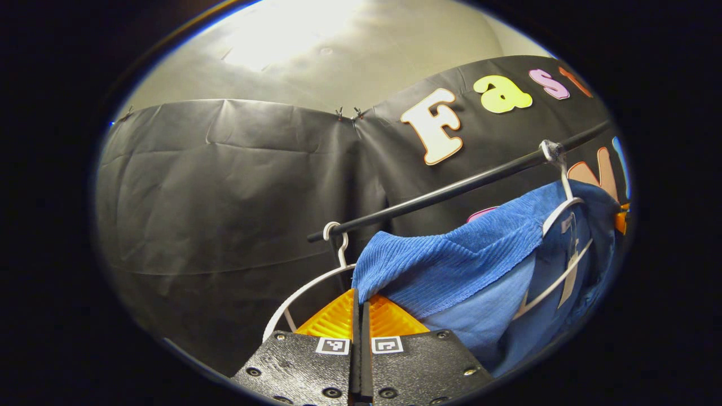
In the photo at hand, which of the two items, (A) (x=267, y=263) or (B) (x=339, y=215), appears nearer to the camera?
(A) (x=267, y=263)

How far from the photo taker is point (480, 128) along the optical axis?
1.622ft

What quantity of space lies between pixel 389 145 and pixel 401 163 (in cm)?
12.9

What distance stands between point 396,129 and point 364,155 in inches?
8.36

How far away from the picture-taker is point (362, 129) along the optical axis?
916 millimetres

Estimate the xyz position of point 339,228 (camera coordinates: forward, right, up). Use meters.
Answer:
(0.292, -0.034, -0.042)

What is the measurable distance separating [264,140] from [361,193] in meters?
0.425

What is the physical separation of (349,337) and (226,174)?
0.477 meters

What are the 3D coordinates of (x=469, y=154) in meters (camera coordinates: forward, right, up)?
(0.540, 0.393, 0.208)

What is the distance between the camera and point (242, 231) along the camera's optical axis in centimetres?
34.5

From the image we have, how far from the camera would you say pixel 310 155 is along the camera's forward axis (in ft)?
1.957

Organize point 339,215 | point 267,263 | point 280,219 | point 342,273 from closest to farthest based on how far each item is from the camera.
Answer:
point 342,273 < point 267,263 < point 280,219 < point 339,215

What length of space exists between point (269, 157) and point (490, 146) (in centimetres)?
73.3

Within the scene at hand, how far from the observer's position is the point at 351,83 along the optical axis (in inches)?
35.33

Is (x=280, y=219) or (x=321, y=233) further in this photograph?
(x=280, y=219)

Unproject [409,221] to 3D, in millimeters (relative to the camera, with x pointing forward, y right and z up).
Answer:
(721, 204, -76)

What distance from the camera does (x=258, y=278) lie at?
324 millimetres

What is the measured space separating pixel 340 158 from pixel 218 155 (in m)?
0.470

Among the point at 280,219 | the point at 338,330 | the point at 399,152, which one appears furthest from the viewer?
the point at 399,152

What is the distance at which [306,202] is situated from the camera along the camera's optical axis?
50.5 centimetres

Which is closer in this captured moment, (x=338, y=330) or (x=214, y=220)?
(x=338, y=330)

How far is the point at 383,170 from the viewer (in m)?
0.818

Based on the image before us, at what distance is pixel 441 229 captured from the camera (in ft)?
2.060
